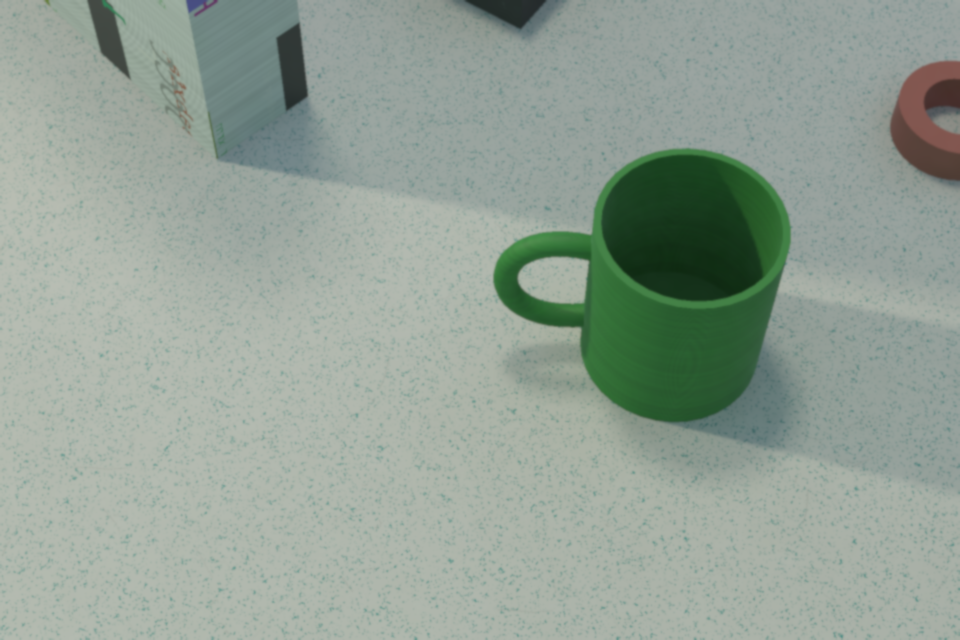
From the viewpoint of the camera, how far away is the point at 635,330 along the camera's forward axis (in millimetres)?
634

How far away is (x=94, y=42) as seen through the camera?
0.78m

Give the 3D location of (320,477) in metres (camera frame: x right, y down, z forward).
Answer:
(-0.063, 0.062, 0.665)

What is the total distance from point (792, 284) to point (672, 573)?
5.74 inches

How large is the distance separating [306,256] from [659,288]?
0.494 feet

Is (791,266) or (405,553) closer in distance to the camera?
(405,553)

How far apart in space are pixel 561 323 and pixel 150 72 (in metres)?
0.22

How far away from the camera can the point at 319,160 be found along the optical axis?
0.75m

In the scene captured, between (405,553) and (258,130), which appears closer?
(405,553)

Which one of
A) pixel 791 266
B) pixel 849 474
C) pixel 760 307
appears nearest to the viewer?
pixel 760 307

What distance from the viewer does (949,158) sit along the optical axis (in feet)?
2.42

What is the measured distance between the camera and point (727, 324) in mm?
623

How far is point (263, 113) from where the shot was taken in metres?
0.75

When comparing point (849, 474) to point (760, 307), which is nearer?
point (760, 307)

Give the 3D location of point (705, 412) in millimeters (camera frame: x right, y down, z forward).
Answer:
(90, 37, 678)

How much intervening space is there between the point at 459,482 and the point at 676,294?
12.5cm

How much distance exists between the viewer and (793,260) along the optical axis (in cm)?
72.4

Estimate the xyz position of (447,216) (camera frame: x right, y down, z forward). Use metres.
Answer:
(-0.014, -0.045, 0.735)

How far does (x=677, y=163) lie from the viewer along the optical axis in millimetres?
653

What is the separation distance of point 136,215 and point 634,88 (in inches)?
9.12

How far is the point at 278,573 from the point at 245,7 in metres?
0.23

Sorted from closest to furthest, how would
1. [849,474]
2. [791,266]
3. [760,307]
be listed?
[760,307] → [849,474] → [791,266]

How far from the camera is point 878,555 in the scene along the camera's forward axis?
2.131 ft
